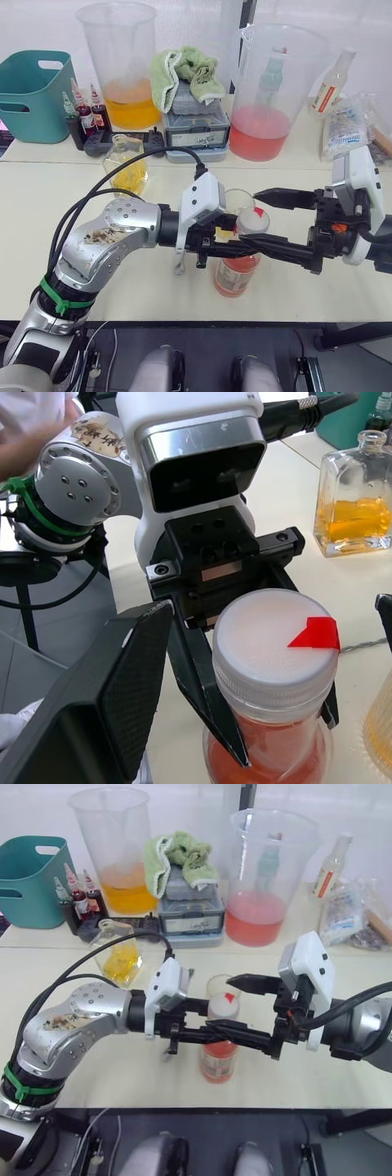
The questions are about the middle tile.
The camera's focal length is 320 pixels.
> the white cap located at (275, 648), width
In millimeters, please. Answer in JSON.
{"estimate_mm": 39}
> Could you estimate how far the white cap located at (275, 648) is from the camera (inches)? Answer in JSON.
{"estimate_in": 4}
